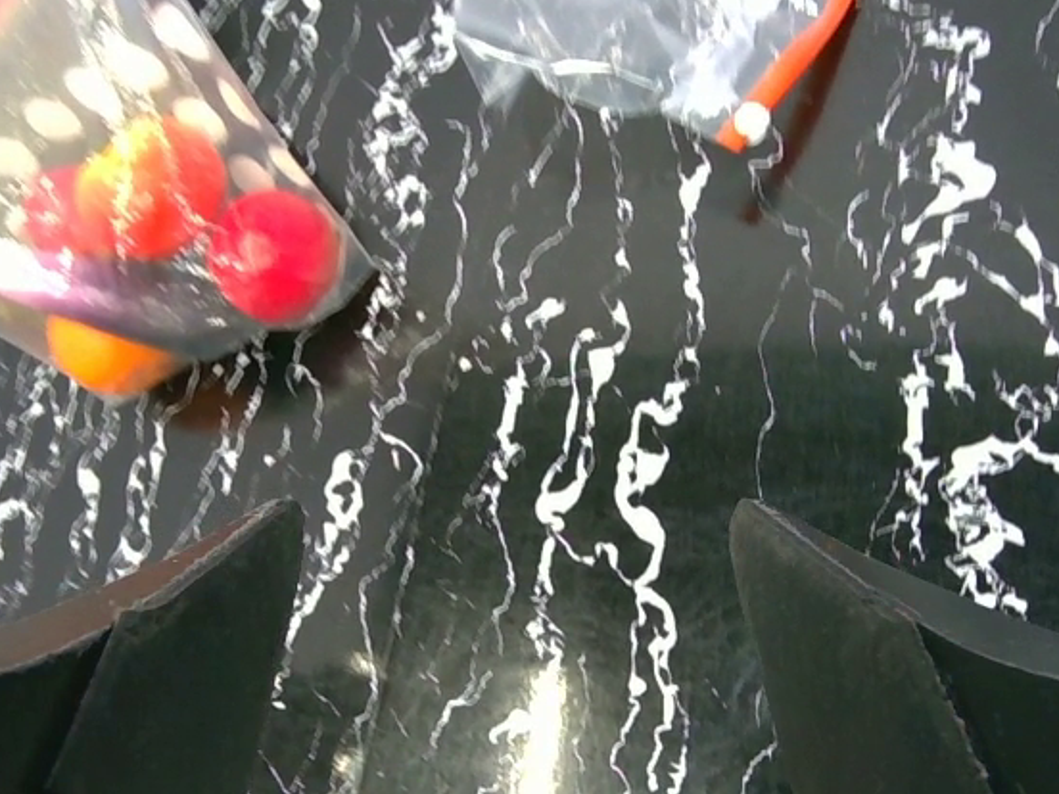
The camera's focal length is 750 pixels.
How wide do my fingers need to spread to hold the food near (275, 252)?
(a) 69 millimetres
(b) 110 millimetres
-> a
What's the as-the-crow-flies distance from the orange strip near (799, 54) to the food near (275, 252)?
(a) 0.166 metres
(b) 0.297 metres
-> b
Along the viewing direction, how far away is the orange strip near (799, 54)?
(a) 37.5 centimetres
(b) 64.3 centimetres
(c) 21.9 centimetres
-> a
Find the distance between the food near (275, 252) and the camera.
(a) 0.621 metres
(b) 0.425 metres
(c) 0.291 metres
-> b
